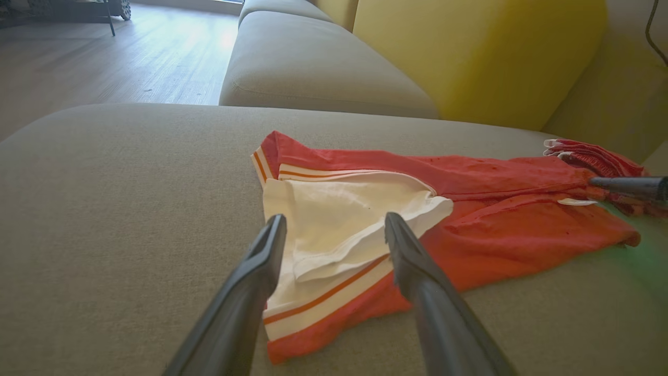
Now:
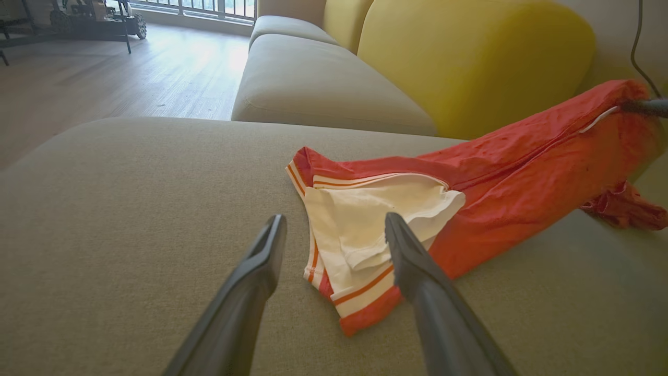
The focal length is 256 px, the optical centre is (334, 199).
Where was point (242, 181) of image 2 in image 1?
[225, 175]
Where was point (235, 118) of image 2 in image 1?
[222, 102]
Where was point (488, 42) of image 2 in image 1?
[493, 16]
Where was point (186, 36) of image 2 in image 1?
[172, 16]
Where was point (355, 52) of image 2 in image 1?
[350, 29]
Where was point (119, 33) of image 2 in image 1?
[102, 15]
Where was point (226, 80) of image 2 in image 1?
[216, 62]
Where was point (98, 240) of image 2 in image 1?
[58, 249]
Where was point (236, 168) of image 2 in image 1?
[218, 159]
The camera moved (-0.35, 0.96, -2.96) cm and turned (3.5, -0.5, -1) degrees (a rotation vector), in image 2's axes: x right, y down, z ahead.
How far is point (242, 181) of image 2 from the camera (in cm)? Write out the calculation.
In image 1: (225, 175)
Lens distortion: small
Without the rotation = (225, 175) rotated by (-3.5, 0.5, 1) degrees = (228, 189)
Shift in x = 228 - 242 = -14 px
Pixels from centre = 228 - 334 = -106 px
Depth = (focal length * move right - pixels from centre * move ahead) / shift = (256 * (-0.35) - (-106) * (-2.96)) / (-14) = (-89.6 - 313.76) / (-14) = -403.36 / (-14) = 28.8 cm
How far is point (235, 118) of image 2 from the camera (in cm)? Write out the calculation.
In image 1: (222, 102)
Lens distortion: small
Without the rotation = (222, 102) rotated by (-3.5, 0.5, 1) degrees = (228, 118)
Shift in x = 228 - 235 = -7 px, too small to triangulate
Depth by eye ~ 63.3 cm
